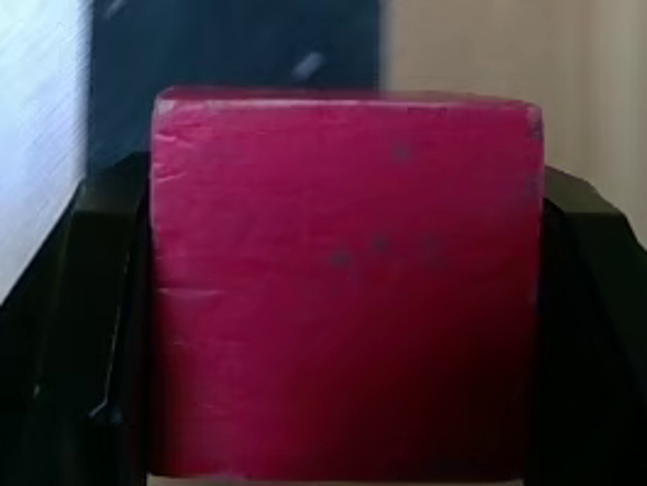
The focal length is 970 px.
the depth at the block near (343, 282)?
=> about 99mm
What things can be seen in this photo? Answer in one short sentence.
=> A pinkish-red block between two black gripper fingers, with a dark blue area, a pale silvery area and a tan surface behind it.
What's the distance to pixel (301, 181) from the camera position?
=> about 98mm
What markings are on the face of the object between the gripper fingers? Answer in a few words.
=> Faint dark smudges and small creases
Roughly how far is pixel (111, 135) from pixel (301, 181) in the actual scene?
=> about 60mm
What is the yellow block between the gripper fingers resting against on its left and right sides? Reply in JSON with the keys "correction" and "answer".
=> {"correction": "The block is pinkish-red, not yellow.", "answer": "black gripper fingers"}
